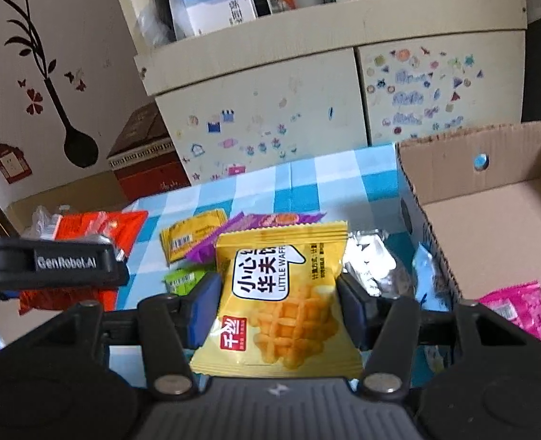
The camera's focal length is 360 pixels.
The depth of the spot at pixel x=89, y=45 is 79.3 centimeters.
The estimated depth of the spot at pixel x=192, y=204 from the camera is 47.6 centimeters.
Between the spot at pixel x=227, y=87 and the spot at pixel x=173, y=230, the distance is 18.8 centimeters.
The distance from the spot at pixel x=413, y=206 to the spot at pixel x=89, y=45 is 92.3 centimeters.
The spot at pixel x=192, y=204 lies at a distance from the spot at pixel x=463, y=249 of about 34.1 centimeters.
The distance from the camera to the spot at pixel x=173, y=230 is 41.6 centimeters.
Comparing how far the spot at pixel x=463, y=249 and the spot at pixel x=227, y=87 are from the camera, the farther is the spot at pixel x=227, y=87.
